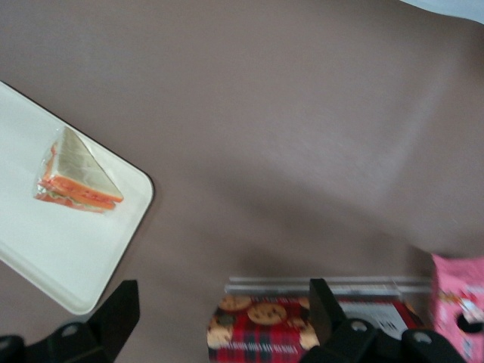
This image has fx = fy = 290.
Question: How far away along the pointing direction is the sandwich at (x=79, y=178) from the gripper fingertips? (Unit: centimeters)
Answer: 25.1

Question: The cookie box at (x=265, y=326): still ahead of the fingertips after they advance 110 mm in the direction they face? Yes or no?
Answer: yes

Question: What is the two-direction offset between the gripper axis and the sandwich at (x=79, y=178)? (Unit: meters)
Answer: left: 0.221; up: 0.027

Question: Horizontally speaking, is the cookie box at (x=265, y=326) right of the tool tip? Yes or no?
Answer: yes

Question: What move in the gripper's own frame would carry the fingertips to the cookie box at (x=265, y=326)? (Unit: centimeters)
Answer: right: 3.1; down: 13.1; forward: 15.7

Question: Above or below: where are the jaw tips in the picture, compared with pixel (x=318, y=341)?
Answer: above

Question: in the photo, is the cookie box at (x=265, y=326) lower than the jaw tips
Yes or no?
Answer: yes

